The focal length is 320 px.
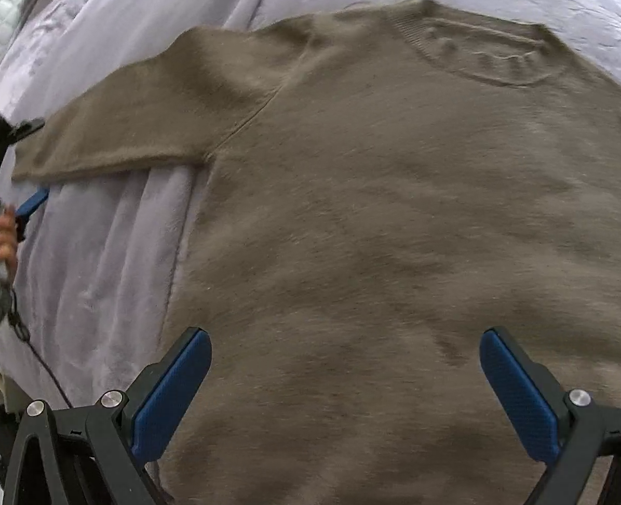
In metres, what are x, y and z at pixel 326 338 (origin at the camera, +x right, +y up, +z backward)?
(0.010, -0.056, -0.204)

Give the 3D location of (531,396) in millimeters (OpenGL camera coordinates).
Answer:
(61, -42, -67)

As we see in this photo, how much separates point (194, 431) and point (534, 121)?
364 millimetres

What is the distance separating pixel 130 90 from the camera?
0.266 metres

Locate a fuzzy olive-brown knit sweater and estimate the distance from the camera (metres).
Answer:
[404,207], 0.207 metres

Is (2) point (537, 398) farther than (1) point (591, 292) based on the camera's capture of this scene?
No

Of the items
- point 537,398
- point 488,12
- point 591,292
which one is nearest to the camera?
point 537,398

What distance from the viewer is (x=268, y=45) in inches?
10.36

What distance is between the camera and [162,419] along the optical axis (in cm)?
7.9

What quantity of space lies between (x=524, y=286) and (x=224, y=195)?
229 millimetres

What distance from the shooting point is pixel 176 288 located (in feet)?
0.785

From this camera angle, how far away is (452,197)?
0.201m

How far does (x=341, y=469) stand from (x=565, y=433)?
168 millimetres

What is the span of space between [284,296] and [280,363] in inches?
1.80

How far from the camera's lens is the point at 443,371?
0.180 meters

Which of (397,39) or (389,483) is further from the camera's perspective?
(397,39)

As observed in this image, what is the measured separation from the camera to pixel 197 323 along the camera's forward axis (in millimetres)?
226

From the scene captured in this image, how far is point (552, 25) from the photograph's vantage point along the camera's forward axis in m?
0.190
